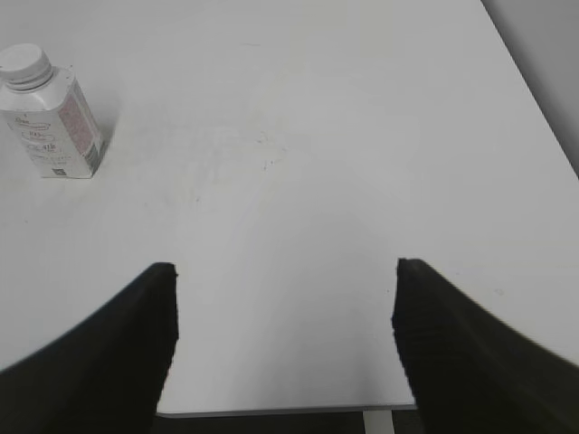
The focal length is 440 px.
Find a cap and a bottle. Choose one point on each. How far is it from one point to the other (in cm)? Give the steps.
Cap: at (24, 65), depth ≈ 35.8 cm
Bottle: at (45, 108), depth ≈ 37.6 cm
Gap across the image ≈ 3.2 cm
Depth gap = 37.6 − 35.8 = 1.8 cm
Total distance = √(gap across the image² + depth gap²) = √(3.2² + 1.8²) = 3.7 cm
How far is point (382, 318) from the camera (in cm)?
35.8
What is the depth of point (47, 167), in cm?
43.3
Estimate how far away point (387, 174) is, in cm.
44.7
